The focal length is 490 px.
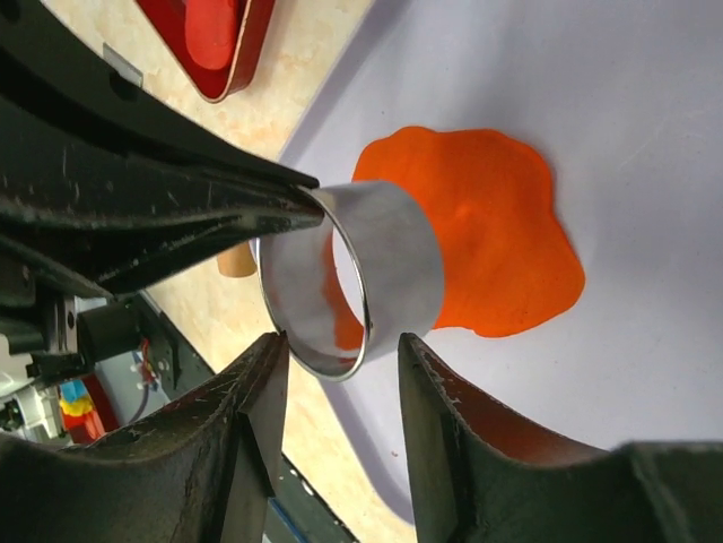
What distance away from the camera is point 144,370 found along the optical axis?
61.3 cm

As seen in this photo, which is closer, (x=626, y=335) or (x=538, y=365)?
(x=626, y=335)

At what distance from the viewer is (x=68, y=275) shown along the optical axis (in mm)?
130

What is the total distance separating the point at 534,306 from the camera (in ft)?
0.633

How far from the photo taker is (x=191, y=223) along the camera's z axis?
0.496 feet

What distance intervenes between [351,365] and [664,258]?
0.107 meters

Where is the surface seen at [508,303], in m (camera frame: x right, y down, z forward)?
(0.060, 0.013, 0.201)

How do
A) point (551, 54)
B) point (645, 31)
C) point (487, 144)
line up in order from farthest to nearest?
point (487, 144), point (551, 54), point (645, 31)

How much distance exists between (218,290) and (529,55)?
1.046 ft

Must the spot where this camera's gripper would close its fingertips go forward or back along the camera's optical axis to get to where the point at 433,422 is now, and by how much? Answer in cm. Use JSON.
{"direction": "back", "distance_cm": 6.4}

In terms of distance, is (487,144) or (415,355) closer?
(415,355)

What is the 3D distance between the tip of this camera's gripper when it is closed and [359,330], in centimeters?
5.2

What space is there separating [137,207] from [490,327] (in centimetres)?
14.9

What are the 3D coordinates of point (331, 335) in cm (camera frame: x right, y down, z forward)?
(-1.2, 2.5, 19.3)

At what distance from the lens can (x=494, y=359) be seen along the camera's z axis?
217mm

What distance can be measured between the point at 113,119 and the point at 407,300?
9.6 centimetres

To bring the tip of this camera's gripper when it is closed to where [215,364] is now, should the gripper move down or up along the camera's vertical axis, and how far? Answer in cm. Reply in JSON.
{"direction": "down", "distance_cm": 6.8}

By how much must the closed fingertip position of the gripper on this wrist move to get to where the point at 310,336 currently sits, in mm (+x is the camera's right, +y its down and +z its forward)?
(-14, 4, 40)

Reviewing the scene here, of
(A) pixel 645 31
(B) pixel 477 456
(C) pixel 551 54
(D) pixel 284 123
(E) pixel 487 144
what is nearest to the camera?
(B) pixel 477 456

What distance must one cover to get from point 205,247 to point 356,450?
7.30 inches

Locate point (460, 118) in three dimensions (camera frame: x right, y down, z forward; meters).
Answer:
(0.040, -0.062, 0.199)

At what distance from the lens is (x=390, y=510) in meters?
0.289

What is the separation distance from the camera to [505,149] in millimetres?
186

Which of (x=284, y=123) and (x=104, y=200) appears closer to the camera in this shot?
(x=104, y=200)

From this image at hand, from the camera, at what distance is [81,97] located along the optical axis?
0.107 metres

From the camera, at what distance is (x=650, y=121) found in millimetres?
150

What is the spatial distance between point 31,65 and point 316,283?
126 mm
